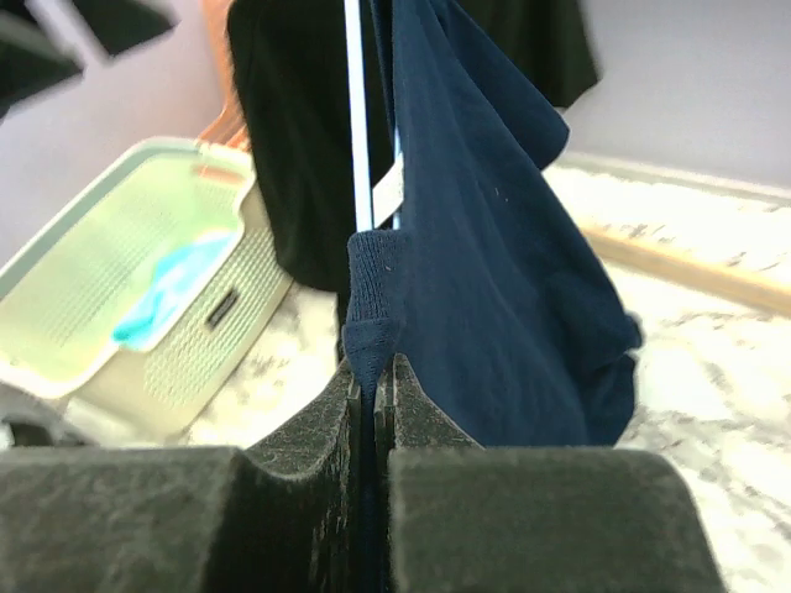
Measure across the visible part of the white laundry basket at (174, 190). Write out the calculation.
Actual size ≈ 32.4 cm
Edges: (57, 216), (243, 358)
Apparent size = √((243 − 57)² + (358 − 216)²) = 234 px
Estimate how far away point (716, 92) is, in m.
0.621
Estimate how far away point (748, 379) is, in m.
0.541
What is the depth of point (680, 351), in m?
0.576
